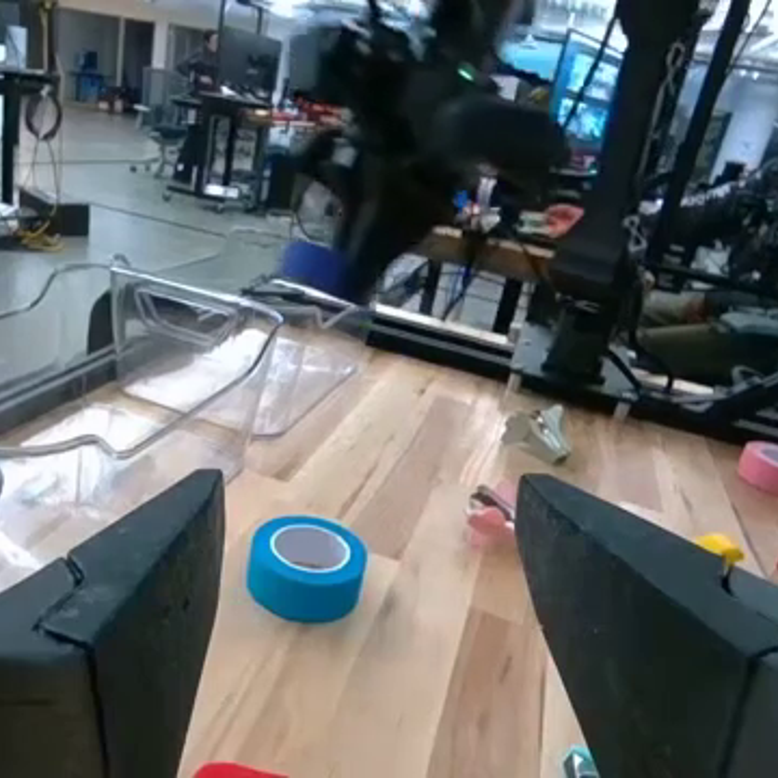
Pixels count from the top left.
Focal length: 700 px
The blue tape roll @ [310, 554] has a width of 0.059 meters.
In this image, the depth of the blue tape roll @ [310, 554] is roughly 0.372 meters.
